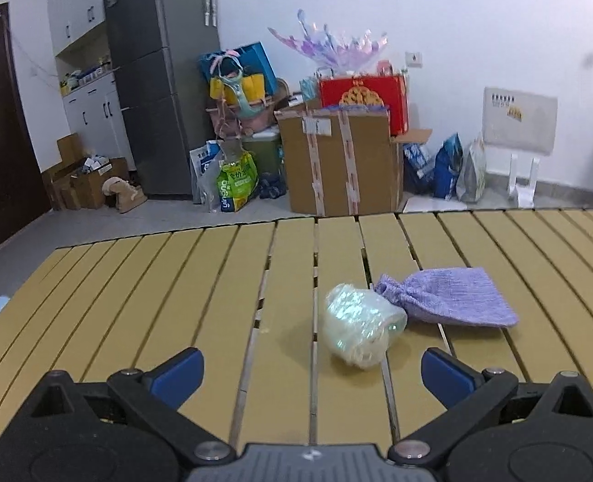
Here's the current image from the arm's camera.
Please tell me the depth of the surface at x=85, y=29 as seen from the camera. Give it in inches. It's about 79.4 in away.
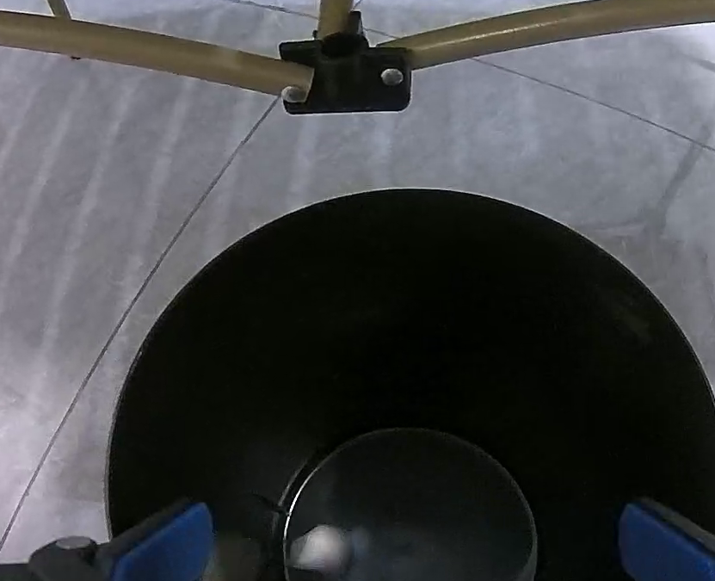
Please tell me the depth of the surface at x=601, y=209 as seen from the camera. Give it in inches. It's about 22.7 in away.
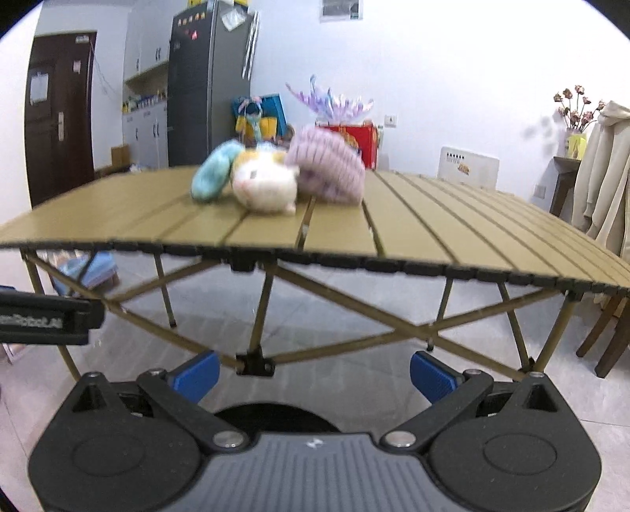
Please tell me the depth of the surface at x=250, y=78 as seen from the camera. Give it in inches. It's about 81.4 in away.
